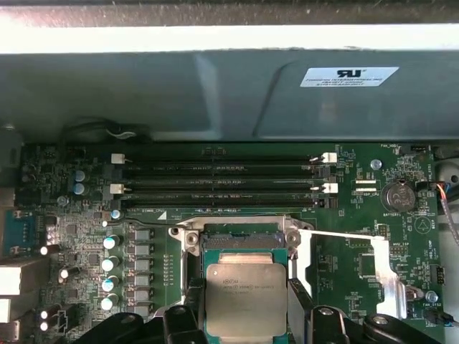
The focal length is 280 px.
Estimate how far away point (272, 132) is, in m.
0.185
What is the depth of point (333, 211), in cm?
20.4
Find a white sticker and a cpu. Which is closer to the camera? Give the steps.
White sticker: at (349, 76), depth ≈ 10.0 cm
Cpu: at (245, 290), depth ≈ 14.5 cm
Depths: 10.0 < 14.5
Closer to the camera: white sticker
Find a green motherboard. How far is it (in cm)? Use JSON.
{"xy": [344, 251], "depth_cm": 20.2}
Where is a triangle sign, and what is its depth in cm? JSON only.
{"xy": [423, 224], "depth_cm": 20.4}
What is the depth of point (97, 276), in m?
0.199
